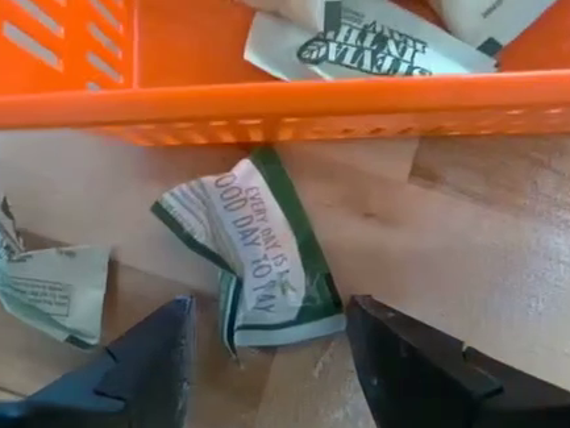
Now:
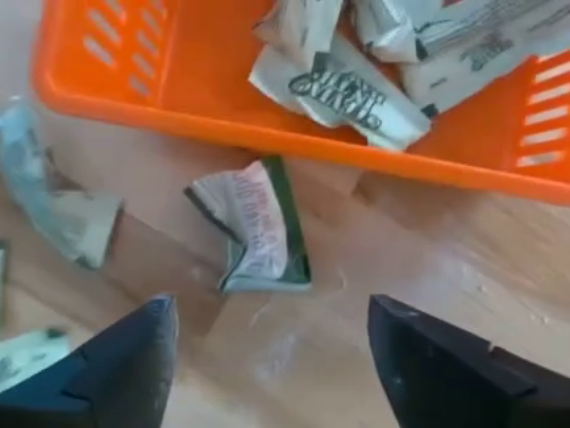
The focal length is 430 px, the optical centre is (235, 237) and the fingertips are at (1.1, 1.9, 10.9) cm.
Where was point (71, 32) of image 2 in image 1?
out of view
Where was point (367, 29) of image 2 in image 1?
out of view
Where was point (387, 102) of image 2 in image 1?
[430, 48]
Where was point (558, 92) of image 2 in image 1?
out of view
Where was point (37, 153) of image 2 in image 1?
out of view
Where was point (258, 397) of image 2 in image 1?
out of view
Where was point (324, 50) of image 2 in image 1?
[334, 0]
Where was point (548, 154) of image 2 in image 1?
out of view
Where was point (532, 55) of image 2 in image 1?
out of view
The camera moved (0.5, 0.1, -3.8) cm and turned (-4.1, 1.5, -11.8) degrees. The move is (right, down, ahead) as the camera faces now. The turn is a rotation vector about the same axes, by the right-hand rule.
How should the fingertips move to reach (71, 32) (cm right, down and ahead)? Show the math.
Match in image 1: out of view, so can't triangulate
Depth by eye ≈ 10.0 cm
Right of the camera = (x − centre x) × depth / focal length = (71 − 235) × 10.0 / 430 = -3.8 cm
Down from the camera = (y − centre y) × depth / focal length = (32 − 237) × 10.0 / 430 = -4.8 cm
Offset = (right, down, depth) − fingertips = (-3.8, -4.8, 10.0) − (1.1, 1.9, 10.9) = (-4.9, -6.7, -0.9) cm
Between the fingers? no
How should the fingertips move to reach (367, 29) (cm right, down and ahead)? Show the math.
Match in image 1: out of view, so can't triangulate
Depth by eye ≈ 13.9 cm
Right of the camera = (x − centre x) × depth / focal length = (367 − 235) × 13.9 / 430 = 4.3 cm
Down from the camera = (y − centre y) × depth / focal length = (29 − 237) × 13.9 / 430 = -6.7 cm
Offset = (right, down, depth) − fingertips = (4.3, -6.7, 13.9) − (1.1, 1.9, 10.9) = (3.2, -8.6, 3.0) cm
Between the fingers? no
